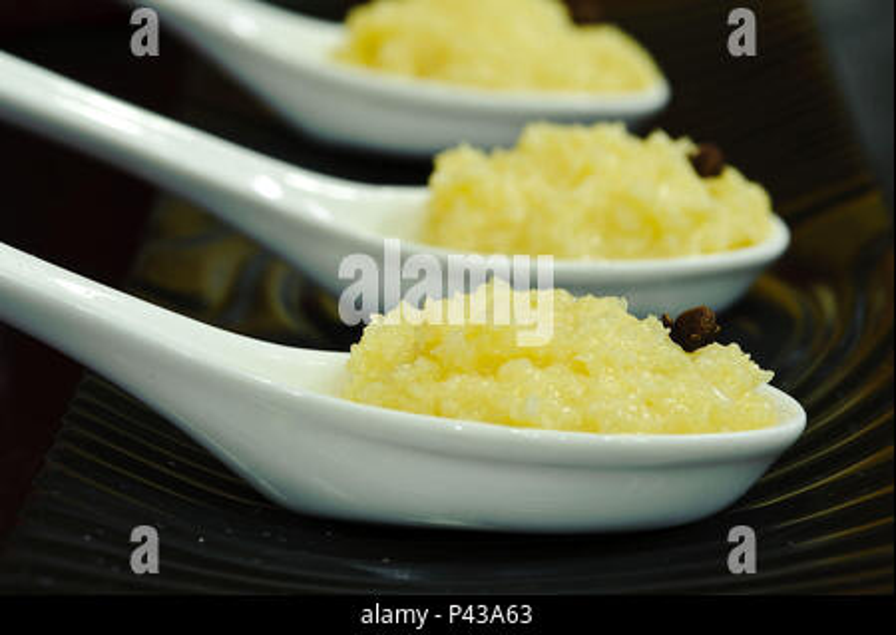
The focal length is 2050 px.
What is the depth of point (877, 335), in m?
0.37
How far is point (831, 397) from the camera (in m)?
0.34
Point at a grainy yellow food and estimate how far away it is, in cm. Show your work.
Position in the image: (560, 371)
Edges: (353, 359), (771, 403)
Size in the image = √((771 - 353)² + (403 - 359)²) = 420 px
Physical size ≈ 6.1 cm
Depth = focal length × physical size / size in the image = 2050 × 6.1 / 420 = 29.8 cm
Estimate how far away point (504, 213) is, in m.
0.36
